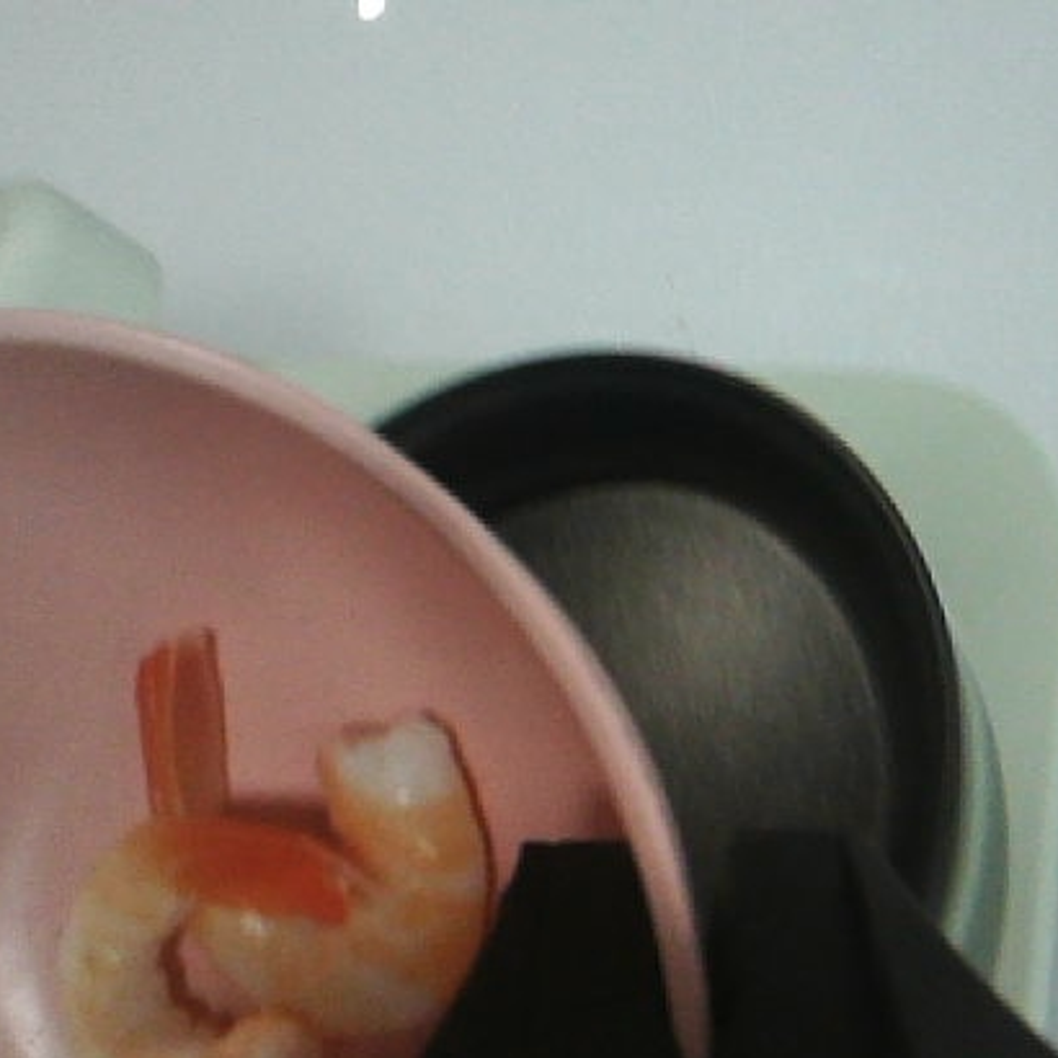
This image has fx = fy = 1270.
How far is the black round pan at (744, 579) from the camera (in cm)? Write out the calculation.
Actual size ~ 12.8 cm
Edge pixels: (563, 358), (926, 907)
Size in pixels = sqrt((926 - 563)**2 + (907 - 358)**2) = 658 px
Distance from the camera = focal length * actual size / size in pixels = 1270 * 12.8 / 658 = 24.7 cm
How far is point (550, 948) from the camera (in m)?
0.096
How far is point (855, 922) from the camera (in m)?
0.099
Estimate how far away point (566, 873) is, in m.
0.106
